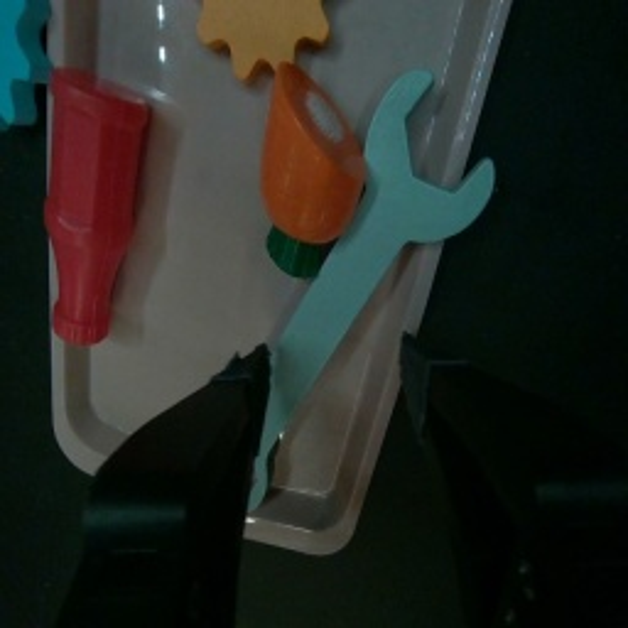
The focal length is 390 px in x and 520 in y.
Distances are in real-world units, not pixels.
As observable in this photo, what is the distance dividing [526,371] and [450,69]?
100 millimetres

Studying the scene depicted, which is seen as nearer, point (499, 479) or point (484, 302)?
point (499, 479)

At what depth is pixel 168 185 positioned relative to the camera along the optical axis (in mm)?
153

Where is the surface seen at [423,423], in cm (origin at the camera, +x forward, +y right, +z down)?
(12.6, 3.5, 2.7)

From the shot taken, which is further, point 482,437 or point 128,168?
point 128,168

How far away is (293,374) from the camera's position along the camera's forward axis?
162 mm

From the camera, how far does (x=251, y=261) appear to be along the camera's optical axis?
0.522ft

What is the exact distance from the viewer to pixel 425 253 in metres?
0.147

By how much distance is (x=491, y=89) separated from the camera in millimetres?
139

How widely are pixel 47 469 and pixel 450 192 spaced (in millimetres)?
219

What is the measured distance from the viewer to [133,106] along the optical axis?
5.24 inches

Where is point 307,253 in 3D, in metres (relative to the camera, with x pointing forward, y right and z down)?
(0.139, -0.003, -0.016)

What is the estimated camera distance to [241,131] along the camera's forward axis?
0.478ft

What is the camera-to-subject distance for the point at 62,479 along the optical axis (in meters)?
0.200

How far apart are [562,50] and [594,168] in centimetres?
3.5

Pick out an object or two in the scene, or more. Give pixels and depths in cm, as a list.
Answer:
- pale blue wrench [371, 239]: 14.2 cm
- orange carrot [307, 153]: 11.5 cm
- pink tray [148, 379]: 17.8 cm
- red bottle [94, 209]: 13.4 cm

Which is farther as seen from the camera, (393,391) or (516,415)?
(393,391)

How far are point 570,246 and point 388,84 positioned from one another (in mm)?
86
